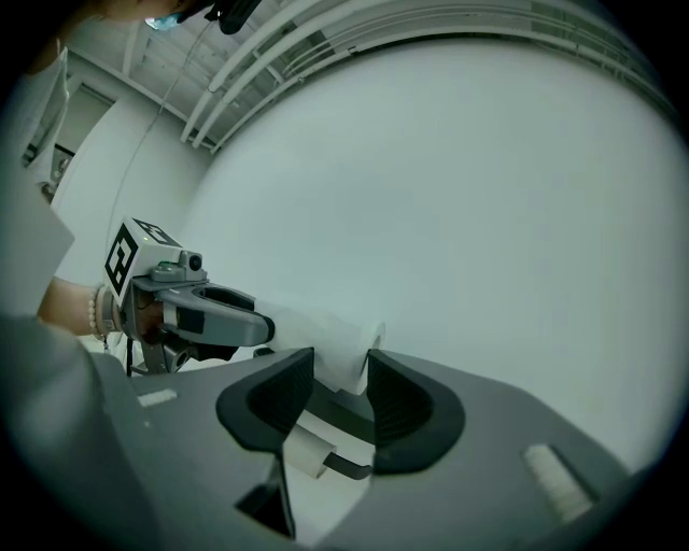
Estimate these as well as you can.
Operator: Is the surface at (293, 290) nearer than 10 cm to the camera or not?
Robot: Nope.
